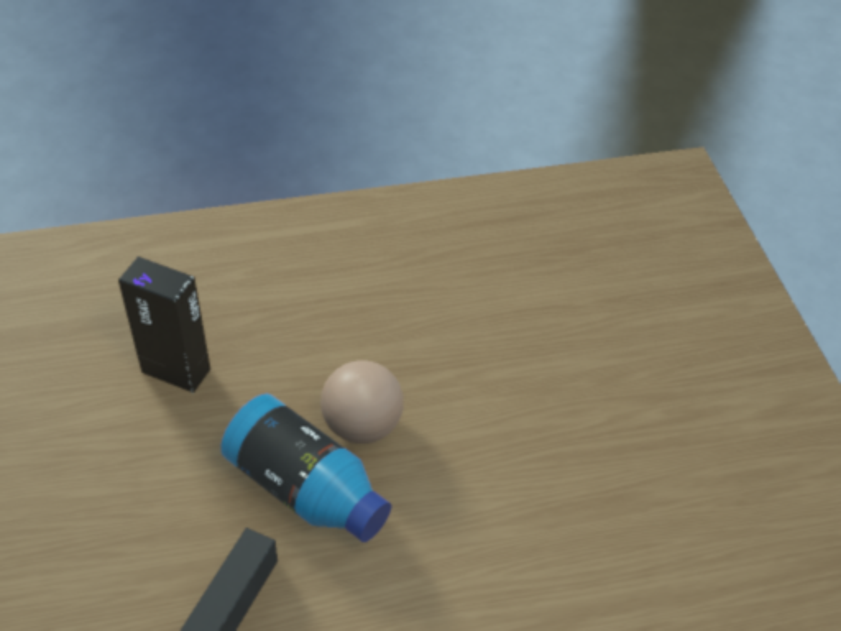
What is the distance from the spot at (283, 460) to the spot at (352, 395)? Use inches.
2.5 inches

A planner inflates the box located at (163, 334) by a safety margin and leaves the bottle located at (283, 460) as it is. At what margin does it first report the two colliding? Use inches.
2.5 inches

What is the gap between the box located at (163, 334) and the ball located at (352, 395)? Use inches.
3.7 inches

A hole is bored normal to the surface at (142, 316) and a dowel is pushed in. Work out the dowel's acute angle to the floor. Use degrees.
0°

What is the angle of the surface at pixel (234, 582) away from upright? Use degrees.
89°

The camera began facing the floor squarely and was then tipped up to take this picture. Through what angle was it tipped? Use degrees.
41°

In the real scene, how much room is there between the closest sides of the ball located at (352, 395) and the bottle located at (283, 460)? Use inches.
0.4 inches

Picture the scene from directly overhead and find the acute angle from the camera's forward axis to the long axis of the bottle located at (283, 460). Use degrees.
53°

